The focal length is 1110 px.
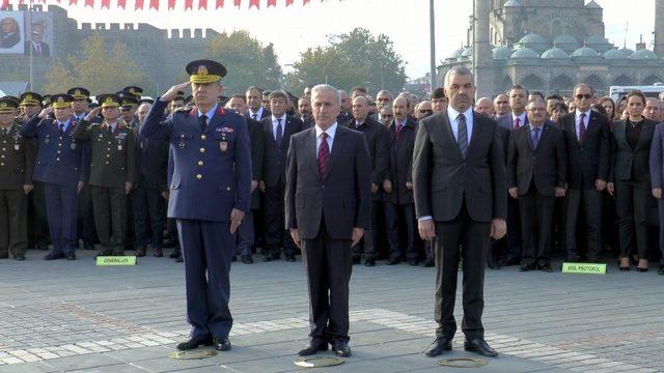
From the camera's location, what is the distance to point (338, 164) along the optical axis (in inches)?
324

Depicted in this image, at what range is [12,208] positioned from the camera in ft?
49.2

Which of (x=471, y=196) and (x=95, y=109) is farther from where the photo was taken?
(x=95, y=109)

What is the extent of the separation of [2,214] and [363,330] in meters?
7.67

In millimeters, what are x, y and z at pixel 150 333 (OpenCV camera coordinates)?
(-1469, 1191, 9000)

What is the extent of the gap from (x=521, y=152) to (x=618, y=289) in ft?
8.58

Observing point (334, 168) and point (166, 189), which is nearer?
point (334, 168)

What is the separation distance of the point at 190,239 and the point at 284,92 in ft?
21.6

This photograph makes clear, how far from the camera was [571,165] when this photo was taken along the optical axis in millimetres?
13695

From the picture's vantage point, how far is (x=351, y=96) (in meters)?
16.1

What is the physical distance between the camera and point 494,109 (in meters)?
15.1

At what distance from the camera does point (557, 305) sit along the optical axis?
10.5 metres

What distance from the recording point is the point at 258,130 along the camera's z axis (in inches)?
563

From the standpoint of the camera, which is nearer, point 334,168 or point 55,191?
point 334,168

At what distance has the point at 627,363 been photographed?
779 cm

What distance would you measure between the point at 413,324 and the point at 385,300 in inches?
55.5

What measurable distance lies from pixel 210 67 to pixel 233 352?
213 cm

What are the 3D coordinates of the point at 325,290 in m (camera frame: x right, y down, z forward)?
(-0.05, 0.78, 8.32)

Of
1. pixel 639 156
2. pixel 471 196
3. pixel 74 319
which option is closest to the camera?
pixel 471 196

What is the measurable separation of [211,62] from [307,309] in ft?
9.30

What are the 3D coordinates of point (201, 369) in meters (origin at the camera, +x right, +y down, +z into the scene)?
(-0.89, 1.25, 7.57)

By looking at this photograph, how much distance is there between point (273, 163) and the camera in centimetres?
1437

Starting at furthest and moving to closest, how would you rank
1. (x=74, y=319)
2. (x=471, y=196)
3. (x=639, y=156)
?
(x=639, y=156) > (x=74, y=319) > (x=471, y=196)
